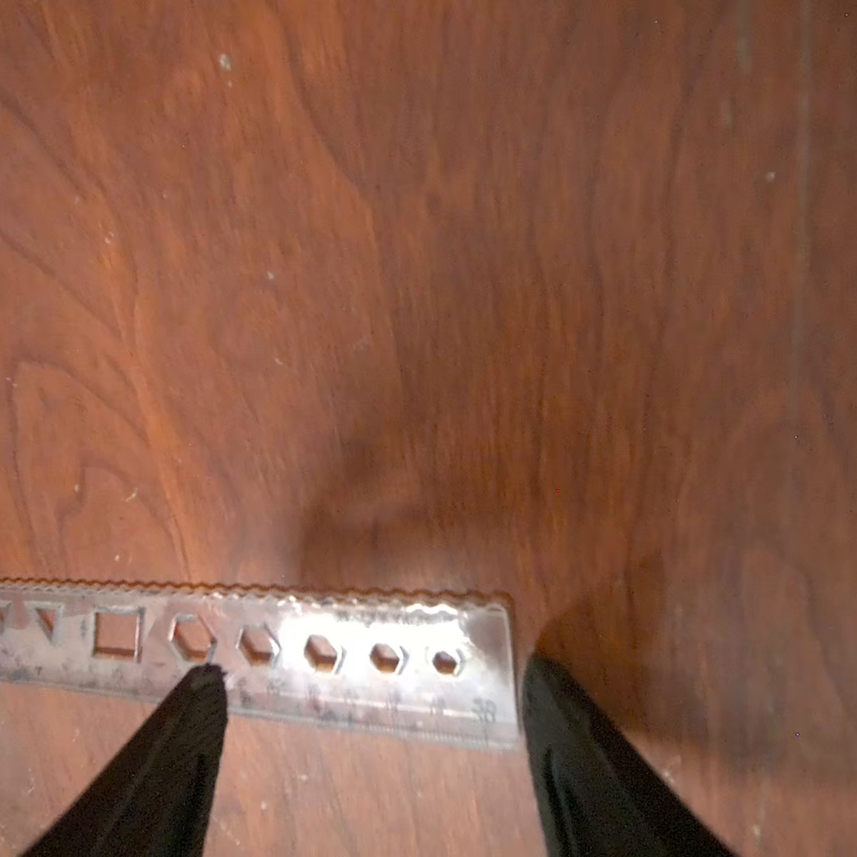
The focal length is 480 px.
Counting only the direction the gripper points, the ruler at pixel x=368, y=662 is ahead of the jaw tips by 1.1 centimeters.
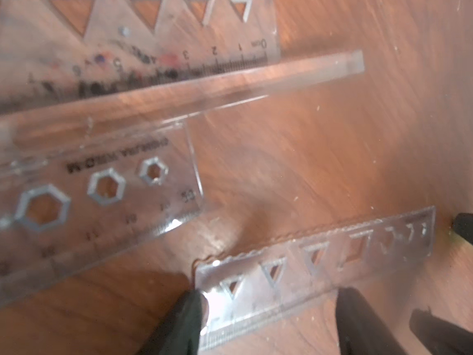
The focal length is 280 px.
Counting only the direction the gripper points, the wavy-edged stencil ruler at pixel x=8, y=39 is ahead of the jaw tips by 0.7 centimeters.
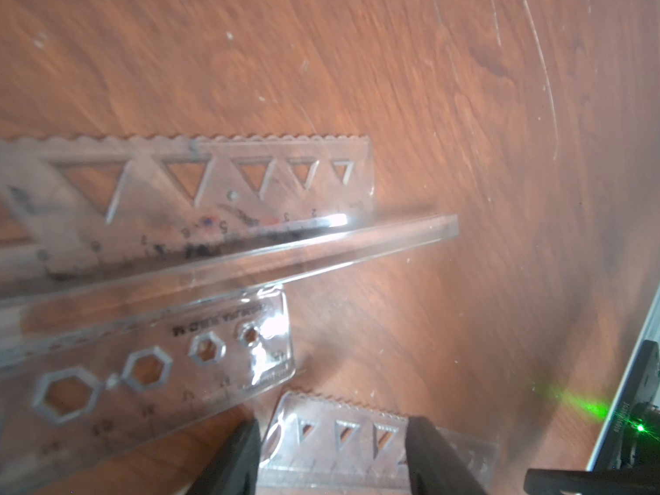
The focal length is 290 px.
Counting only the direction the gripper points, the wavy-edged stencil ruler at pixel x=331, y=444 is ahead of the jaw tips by 0.8 centimeters.
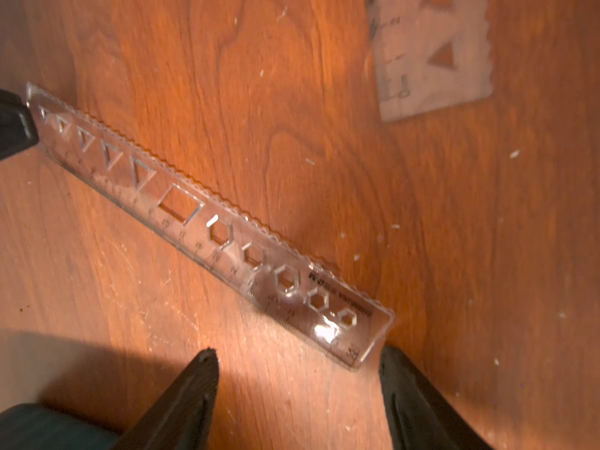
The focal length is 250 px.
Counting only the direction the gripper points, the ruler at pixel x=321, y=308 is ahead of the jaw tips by 1.4 centimeters.
